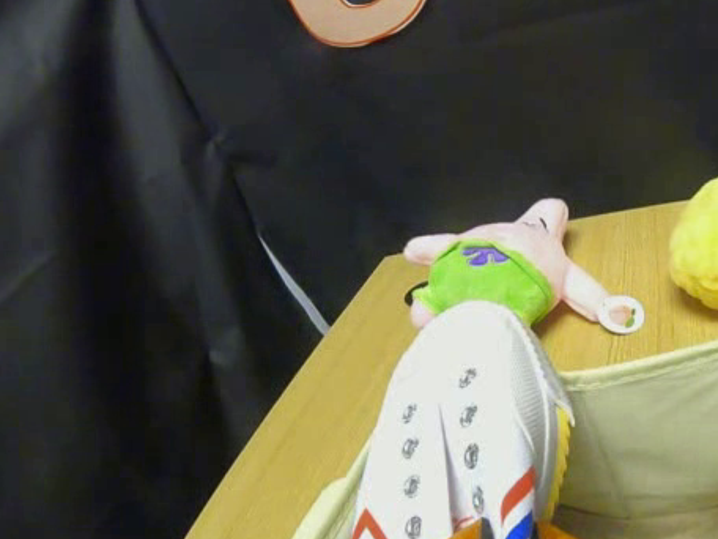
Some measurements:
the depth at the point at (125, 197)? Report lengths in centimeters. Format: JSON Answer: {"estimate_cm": 88.7}
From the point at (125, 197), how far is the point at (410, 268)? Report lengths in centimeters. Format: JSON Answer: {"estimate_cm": 55.1}
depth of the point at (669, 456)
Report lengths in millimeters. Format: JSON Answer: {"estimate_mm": 202}
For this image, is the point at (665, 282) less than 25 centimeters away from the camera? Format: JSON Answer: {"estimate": false}
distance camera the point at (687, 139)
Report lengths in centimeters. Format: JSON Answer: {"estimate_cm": 61.3}
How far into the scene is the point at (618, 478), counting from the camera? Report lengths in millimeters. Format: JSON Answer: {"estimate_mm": 226}
